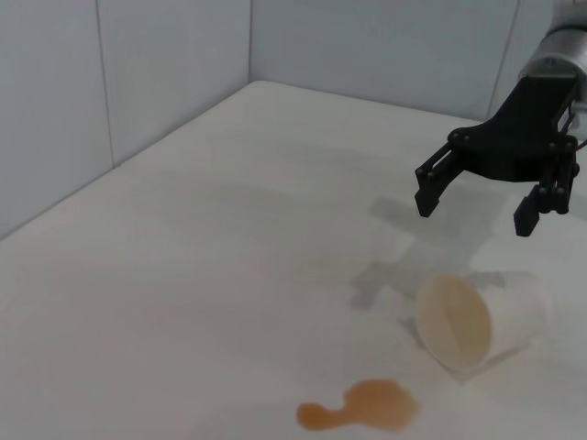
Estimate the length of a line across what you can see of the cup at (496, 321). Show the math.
Actual span ~ 10.1 cm
Edges: (416, 327), (550, 318)
Span in the image = sqrt((550 - 416)**2 + (327 - 318)**2) = 134 px
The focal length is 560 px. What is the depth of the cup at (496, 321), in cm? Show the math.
Depth = focal length * actual span / span in the image = 560 * 10.1 / 134 = 42.2 cm
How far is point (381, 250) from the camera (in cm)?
55.4
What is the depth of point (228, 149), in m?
0.722
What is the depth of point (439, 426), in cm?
37.6
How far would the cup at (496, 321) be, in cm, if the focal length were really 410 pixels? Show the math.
Depth = focal length * actual span / span in the image = 410 * 10.1 / 134 = 30.9 cm
